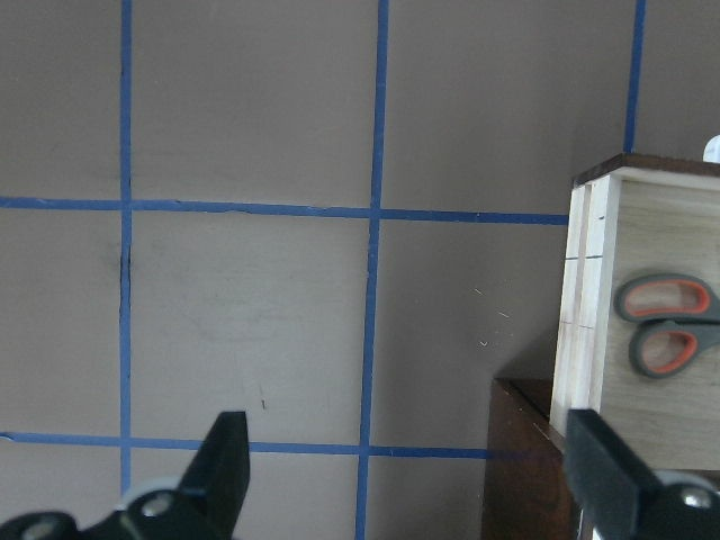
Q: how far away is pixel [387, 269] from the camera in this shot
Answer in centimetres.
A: 51.1 centimeters.
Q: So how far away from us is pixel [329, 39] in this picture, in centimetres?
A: 49.9 centimeters.
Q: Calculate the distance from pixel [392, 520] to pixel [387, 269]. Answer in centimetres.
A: 25.5 centimeters.
